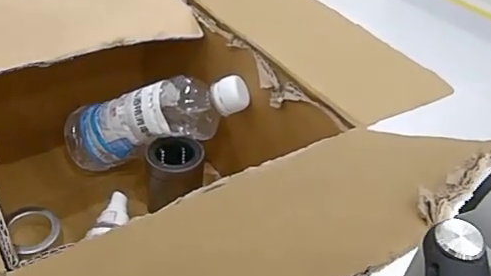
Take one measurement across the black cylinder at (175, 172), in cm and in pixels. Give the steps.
True span ≈ 4.4 cm
Edge pixels: (149, 175), (203, 170)
Span in pixels = √((203 − 149)² + (175 − 170)²) = 54 px
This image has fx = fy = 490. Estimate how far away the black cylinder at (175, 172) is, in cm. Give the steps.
Depth = focal length × true span / span in pixels = 490 × 4.4 / 54 = 39.9 cm
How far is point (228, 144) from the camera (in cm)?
45.3
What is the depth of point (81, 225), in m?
0.433
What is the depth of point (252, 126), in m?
0.419
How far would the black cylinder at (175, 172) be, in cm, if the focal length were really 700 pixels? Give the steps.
Depth = focal length × true span / span in pixels = 700 × 4.4 / 54 = 57.0 cm
